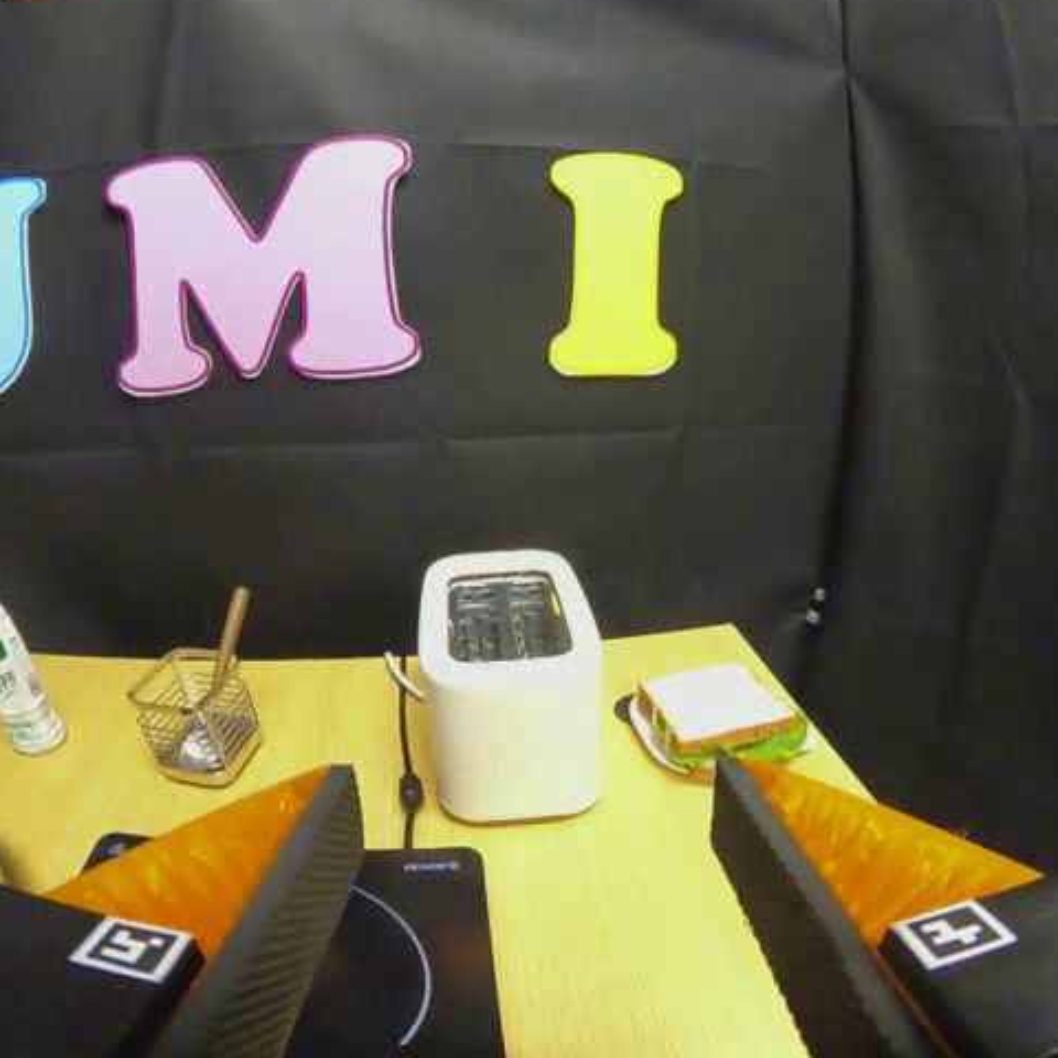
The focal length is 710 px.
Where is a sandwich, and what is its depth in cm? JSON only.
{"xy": [706, 710], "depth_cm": 53.0}
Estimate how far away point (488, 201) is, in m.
0.82
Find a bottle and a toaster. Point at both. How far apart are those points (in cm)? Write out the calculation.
Bottle: pixel (1, 655), depth ~ 49.9 cm
Toaster: pixel (510, 644), depth ~ 47.4 cm
Offset in the image plane ~ 48.2 cm
Depth offset = 49.9 - 47.4 = 2.5 cm
Distance = sqrt(offset in the image plane**2 + depth offset**2) = sqrt(48.2**2 + 2.5**2) = 48.3 cm
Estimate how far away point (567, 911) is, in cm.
37.8
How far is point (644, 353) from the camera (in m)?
0.90
